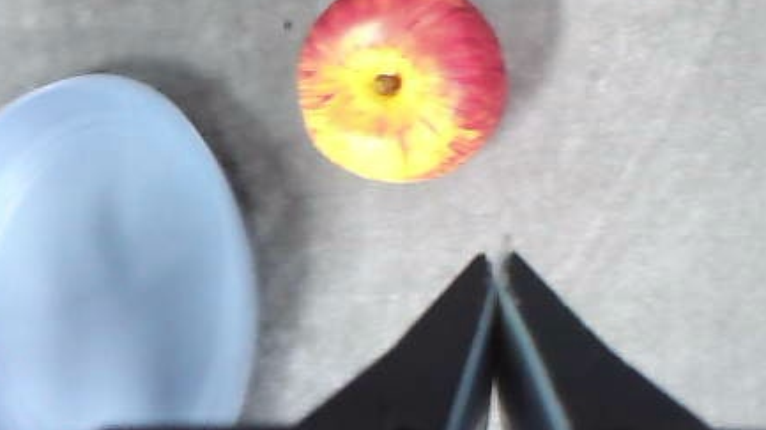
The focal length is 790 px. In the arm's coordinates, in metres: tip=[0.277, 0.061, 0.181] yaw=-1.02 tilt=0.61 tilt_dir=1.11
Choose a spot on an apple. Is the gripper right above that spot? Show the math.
Apple: at (400, 78)
Going straight down, the gripper lands at: (660, 251)
Offset right in the image ~ -0.078 m
Offset up in the image ~ 0.058 m
Image right, in the arm's axes = (cos(yaw), sin(yaw)) = (cos(-1.02), sin(-1.02)) = (0.523, -0.852)
Image up, in the arm's axes = (-sin(yaw), cos(yaw)) = (0.852, 0.523)
Move = offset right * image right + offset up * image up = -0.078 * (0.523, -0.852) + 0.058 * (0.852, 0.523) = (0.009, 0.097) m
Target = tip + move = (0.277, 0.061) + (0.009, 0.097) = (0.286, 0.158) m
Length of the move = sqrt(0.009**2 + 0.097**2) = 0.097 m
Lined up (within 0.02 m)? 0.097 >= 0.02, so no
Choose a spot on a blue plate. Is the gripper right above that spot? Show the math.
Blue plate: at (82, 264)
Going straight down, the gripper lands at: (660, 251)
Offset right in the image ~ -0.279 m
Offset up in the image ~ -0.012 m
Image right, in the arm's axes = (cos(yaw), sin(yaw)) = (cos(-1.02), sin(-1.02)) = (0.523, -0.852)
Image up, in the arm's axes = (-sin(yaw), cos(yaw)) = (0.852, 0.523)
Move = offset right * image right + offset up * image up = -0.279 * (0.523, -0.852) + (-0.012) * (0.852, 0.523) = (-0.156, 0.231) m
Target = tip + move = (0.277, 0.061) + (-0.156, 0.231) = (0.121, 0.292) m
Length of the move = sqrt((-0.156)**2 + 0.231**2) = 0.279 m
Lined up (within 0.02 m)? 0.279 >= 0.02, so no
